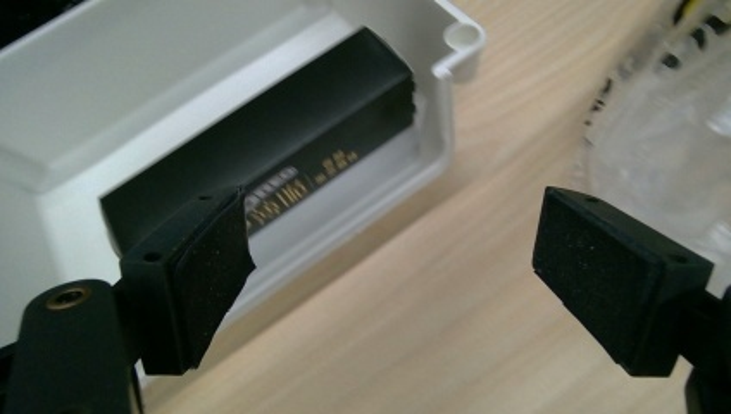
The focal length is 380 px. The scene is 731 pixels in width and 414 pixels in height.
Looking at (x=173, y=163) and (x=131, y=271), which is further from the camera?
(x=173, y=163)

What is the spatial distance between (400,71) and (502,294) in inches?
5.53

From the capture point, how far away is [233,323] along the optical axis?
8.90 inches

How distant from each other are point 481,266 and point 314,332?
0.104 meters

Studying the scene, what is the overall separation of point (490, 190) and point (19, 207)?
12.90 inches

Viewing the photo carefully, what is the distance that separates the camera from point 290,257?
0.234 meters

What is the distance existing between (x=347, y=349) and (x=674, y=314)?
0.169 meters

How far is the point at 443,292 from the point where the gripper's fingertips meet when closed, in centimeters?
11.9

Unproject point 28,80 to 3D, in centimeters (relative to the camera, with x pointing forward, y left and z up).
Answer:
(24.4, 22.2, 8.4)

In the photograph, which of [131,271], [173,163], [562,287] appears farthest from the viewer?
[173,163]

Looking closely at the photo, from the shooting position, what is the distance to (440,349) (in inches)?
8.03

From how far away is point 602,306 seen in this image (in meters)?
0.080

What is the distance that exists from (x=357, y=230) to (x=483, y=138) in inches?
4.20

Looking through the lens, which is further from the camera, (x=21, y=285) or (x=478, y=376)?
(x=21, y=285)

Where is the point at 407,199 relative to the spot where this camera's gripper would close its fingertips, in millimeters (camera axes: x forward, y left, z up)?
(129, -17, 7)

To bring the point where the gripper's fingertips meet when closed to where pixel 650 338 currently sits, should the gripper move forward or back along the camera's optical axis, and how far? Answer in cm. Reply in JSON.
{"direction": "back", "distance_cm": 4.2}

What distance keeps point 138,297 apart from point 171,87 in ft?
0.926

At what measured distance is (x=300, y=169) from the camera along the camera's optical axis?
22.3cm

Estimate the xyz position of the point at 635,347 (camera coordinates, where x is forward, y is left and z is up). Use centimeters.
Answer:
(7.1, -5.2, -2.7)

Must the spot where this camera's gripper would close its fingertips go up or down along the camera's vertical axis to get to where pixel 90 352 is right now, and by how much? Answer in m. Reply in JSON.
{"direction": "down", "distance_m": 0.019}

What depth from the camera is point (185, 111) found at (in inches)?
11.63

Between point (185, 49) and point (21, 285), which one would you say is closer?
point (21, 285)

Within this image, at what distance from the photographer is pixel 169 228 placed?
0.078 metres

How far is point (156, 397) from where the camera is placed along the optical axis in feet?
0.708

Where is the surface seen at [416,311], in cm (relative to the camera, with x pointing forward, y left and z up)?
(21.3, -2.9, -5.9)

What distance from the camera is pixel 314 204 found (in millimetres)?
248

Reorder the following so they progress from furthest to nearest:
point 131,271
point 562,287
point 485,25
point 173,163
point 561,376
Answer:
point 485,25, point 173,163, point 561,376, point 562,287, point 131,271
